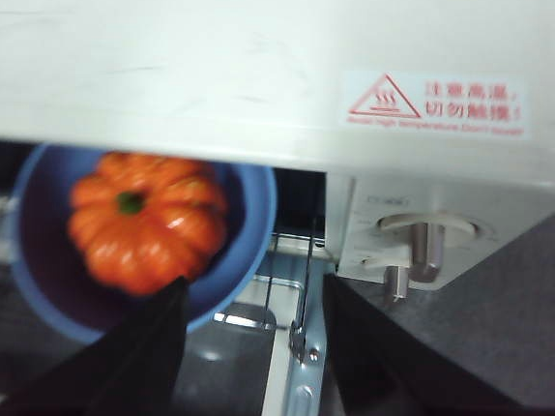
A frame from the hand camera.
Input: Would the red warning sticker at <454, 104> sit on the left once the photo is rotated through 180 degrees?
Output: yes
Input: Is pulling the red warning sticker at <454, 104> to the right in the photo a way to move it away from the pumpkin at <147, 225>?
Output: yes
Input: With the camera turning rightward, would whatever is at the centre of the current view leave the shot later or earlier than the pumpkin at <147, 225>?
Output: later
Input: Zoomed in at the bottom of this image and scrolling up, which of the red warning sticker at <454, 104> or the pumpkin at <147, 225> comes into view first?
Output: the pumpkin
